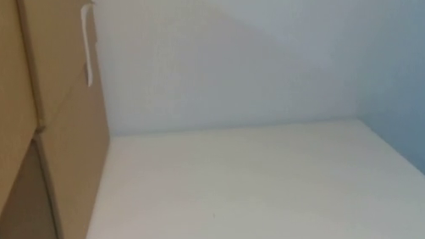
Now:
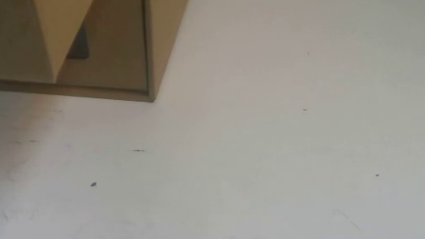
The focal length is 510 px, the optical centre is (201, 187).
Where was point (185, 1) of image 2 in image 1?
[98, 181]
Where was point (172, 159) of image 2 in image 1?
out of view
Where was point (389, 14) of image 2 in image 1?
[277, 170]
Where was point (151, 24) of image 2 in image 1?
[62, 217]
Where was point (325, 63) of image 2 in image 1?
[227, 224]
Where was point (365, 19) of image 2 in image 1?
[258, 177]
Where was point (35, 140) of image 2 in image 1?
out of view
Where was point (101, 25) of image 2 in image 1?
[15, 225]
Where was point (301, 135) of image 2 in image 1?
out of view
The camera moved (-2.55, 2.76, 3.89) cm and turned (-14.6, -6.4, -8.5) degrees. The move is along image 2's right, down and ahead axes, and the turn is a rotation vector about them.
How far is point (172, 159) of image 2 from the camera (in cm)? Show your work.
Match in image 1: out of view, so can't triangulate
Estimated depth ≈ 36.4 cm
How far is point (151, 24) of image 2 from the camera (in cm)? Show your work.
Match in image 1: (62, 217)
Lens distortion: small
Without the rotation = (62, 217) rotated by (14.6, 6.4, 8.5) degrees = (126, 70)
Disparity in y = 70 − 24 = 46 px
Pixels from centre = 70 − 187 = -117 px
Depth = (focal length × move down − pixels from centre × move ahead) / disparity = (510 × 2.76 − (-117) × 3.89) / 46 = (1407.6 − (-455.13)) / 46 = 1862.73 / 46 = 40.5 cm
